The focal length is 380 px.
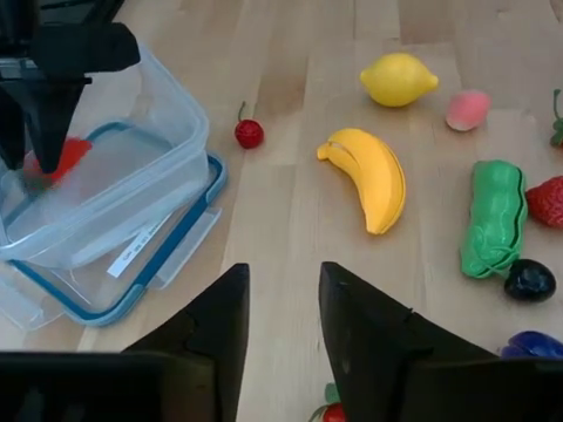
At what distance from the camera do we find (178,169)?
0.848 ft

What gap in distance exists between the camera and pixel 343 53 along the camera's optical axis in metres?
0.40

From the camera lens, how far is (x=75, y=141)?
0.36 metres

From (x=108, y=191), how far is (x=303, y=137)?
176mm

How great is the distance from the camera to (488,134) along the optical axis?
31.6 centimetres

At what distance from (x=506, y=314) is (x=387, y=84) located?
194mm

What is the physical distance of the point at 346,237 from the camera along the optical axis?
279 mm

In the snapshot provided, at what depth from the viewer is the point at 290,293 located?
25.9 centimetres

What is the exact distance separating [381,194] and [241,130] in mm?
138

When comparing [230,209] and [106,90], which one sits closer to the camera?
[230,209]

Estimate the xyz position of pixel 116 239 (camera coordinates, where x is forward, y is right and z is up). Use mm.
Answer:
(288, -130, -23)

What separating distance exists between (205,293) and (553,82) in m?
0.38

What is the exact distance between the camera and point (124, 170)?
1.117ft

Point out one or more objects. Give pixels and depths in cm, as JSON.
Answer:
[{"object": "cherry", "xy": [248, 133], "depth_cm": 33.3}, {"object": "banana", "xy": [372, 176], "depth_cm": 27.3}, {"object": "green pea pod", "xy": [493, 217], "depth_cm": 24.7}, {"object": "lemon", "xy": [398, 80], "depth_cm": 32.1}]

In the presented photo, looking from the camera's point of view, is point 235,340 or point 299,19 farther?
point 299,19

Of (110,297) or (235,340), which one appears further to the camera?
(110,297)

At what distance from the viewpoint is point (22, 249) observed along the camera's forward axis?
0.22m

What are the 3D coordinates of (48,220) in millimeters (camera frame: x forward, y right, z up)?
(318, -205, -9)
